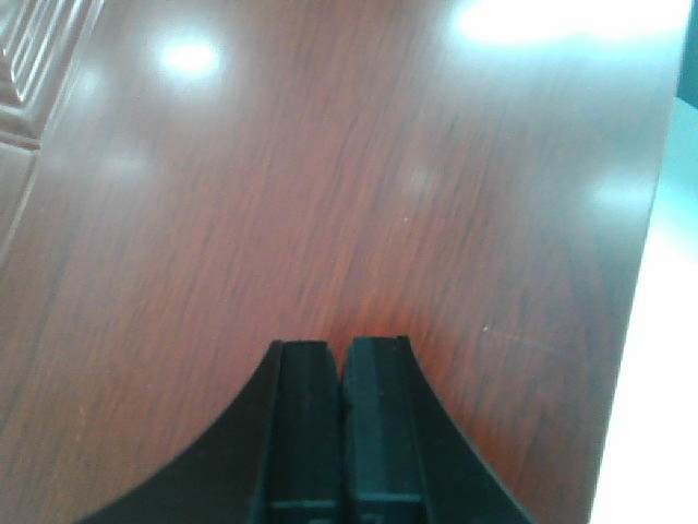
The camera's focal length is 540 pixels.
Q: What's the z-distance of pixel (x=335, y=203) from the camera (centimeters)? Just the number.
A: 16.3
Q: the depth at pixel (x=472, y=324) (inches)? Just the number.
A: 6.0
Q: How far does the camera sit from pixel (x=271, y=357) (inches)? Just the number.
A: 4.2
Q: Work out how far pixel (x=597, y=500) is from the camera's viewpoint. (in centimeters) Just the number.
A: 14.4
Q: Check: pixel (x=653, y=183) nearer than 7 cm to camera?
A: no
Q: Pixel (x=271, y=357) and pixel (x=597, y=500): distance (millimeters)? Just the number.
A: 101
